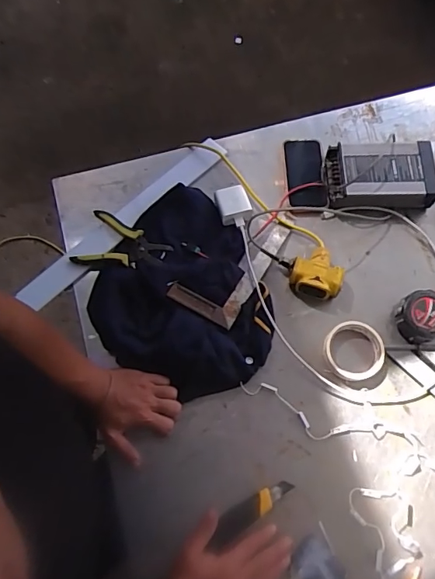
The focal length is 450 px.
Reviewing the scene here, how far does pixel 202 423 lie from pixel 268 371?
5.15 inches

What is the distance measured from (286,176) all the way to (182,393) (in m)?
0.439

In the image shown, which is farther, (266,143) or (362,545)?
(266,143)

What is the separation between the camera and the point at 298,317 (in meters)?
0.747

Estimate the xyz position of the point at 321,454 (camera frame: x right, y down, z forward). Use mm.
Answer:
(155, 247, 678)

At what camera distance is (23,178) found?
1.831 m

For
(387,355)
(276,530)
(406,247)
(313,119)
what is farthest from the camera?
(313,119)

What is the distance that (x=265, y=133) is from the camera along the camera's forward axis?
2.911ft

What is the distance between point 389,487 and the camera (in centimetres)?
66.4

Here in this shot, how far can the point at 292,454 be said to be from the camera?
0.679m

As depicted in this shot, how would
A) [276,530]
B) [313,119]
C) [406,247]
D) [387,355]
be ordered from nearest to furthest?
1. [276,530]
2. [387,355]
3. [406,247]
4. [313,119]

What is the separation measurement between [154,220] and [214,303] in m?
0.195

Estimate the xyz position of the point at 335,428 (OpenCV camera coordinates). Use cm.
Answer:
(17.9, 21.1, 68.9)

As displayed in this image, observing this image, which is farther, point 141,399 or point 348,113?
point 348,113

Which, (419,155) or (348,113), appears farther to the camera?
(348,113)

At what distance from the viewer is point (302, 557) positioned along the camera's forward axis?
0.626 metres

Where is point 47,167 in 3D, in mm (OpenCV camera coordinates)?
(-719, -518, 1920)

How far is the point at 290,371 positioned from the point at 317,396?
2.20 inches

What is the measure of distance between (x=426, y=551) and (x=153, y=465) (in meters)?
0.406

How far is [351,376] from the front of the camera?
71.0 cm

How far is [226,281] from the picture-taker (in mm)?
743

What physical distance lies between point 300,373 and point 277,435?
10.2cm

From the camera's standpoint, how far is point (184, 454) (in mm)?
677
